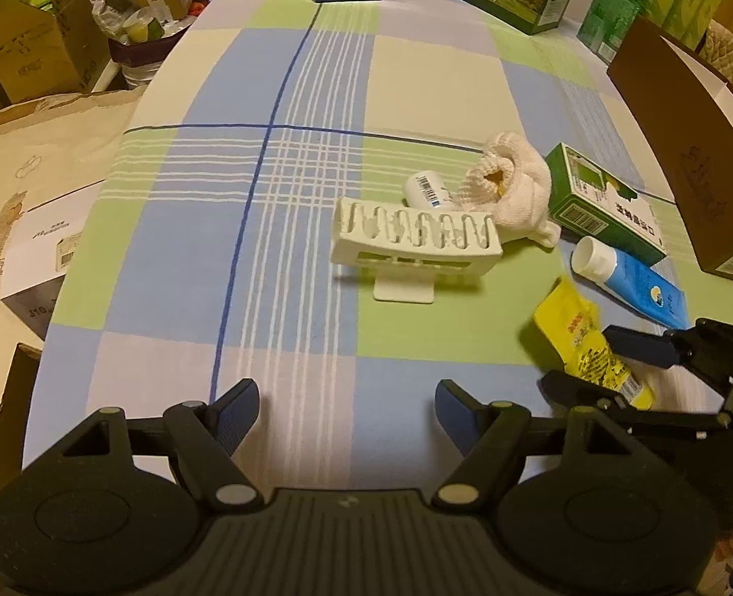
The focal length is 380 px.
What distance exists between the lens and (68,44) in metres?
0.540

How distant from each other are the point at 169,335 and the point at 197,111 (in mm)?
192

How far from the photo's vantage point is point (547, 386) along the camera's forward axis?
193 mm

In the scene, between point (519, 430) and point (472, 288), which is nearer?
point (519, 430)

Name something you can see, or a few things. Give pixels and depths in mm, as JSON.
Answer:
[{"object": "checked tablecloth", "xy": [307, 215], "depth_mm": 233}]

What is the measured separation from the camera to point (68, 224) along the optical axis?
288mm

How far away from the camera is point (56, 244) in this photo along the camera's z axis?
275 mm

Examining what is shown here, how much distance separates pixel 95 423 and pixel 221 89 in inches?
11.74

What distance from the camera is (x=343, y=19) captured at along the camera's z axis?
35.1 cm

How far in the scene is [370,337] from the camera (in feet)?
0.670

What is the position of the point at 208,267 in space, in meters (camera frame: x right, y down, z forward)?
(-0.092, -0.018, 0.209)

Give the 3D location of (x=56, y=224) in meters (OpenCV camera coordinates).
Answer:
(-0.315, -0.075, 0.288)

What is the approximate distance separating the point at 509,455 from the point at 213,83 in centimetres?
34.7

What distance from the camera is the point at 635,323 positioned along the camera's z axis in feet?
0.765

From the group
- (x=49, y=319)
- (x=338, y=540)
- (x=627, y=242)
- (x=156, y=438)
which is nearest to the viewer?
(x=338, y=540)

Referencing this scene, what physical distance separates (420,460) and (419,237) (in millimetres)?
112

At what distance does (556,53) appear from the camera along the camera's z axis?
1.312 ft

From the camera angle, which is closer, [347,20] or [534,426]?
[534,426]
